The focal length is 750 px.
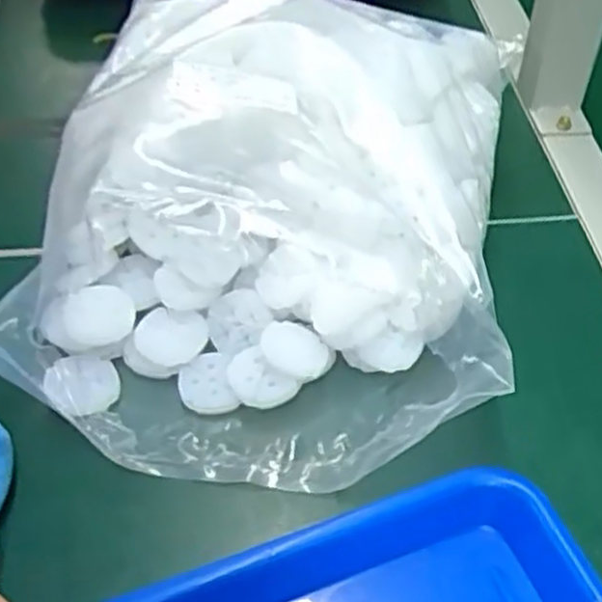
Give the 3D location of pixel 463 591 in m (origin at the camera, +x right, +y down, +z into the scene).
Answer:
(0.070, 0.126, 0.308)

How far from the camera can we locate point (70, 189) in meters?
0.410

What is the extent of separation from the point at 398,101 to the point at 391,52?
0.140 feet

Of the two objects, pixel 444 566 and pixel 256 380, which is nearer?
pixel 444 566

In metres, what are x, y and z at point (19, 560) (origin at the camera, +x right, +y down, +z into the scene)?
(-0.125, 0.116, 0.335)

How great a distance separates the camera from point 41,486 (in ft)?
1.202

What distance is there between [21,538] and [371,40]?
0.339m

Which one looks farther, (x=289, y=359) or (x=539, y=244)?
(x=539, y=244)

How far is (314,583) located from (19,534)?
137 millimetres

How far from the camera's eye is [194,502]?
1.174ft

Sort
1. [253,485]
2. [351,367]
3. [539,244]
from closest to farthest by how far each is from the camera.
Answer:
[253,485], [351,367], [539,244]

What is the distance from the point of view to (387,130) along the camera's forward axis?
433 millimetres

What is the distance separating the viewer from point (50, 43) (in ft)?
2.216

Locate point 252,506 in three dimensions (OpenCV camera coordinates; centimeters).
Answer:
(-2.4, 9.8, 35.5)

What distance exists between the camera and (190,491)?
0.363m

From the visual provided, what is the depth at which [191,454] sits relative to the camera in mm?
375

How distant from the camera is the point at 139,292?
43.6 centimetres

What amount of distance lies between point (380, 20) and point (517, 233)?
15.9 cm

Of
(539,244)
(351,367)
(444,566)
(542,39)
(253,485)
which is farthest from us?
(542,39)

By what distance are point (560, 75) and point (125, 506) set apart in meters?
0.428

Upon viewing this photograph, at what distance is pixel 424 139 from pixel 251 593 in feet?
0.877

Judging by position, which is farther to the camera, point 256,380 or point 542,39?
point 542,39

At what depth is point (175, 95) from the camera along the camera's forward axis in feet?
1.273
